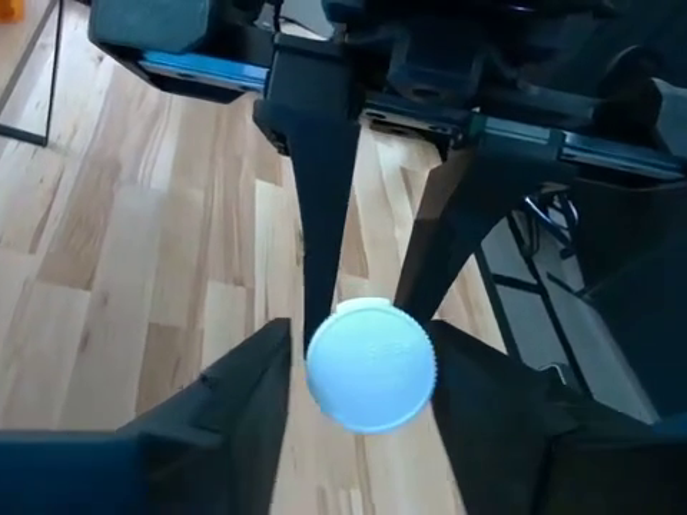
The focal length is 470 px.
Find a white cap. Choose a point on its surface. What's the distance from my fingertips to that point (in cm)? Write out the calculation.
Where the fingertips would meet: at (366, 342), depth ≈ 11.0 cm
White cap: at (371, 364), depth ≈ 9.3 cm
Forward = object depth - fingertip depth = 9.3 - 11.0 = -1.7 cm
Right of the fingertips ≈ -0.1 cm
Down from the fingertips ≈ 0.2 cm
Straight-line distance = sqrt(forward^2 + right^2 + down^2) = sqrt((-1.7)^2 + (-0.1)^2 + 0.2^2) = 1.7 cm
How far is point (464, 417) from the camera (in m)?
0.084
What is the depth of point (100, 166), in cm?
42.0
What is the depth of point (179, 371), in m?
0.347
